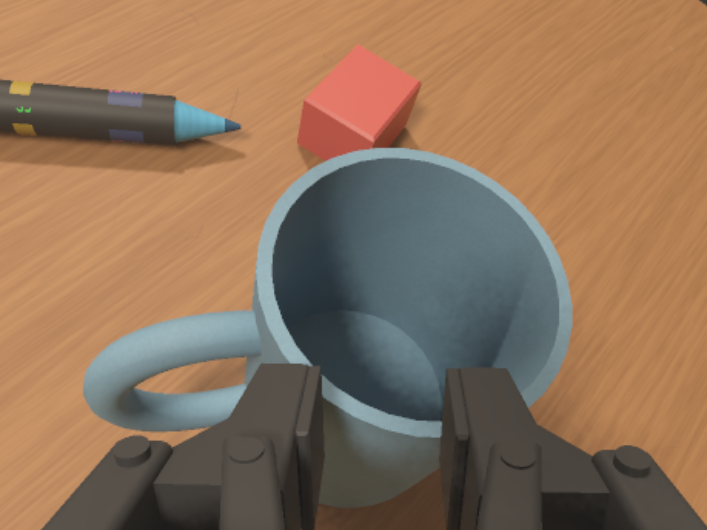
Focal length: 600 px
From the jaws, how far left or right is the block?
left: 1.1 centimetres
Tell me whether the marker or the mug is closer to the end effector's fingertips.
the mug
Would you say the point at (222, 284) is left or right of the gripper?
left
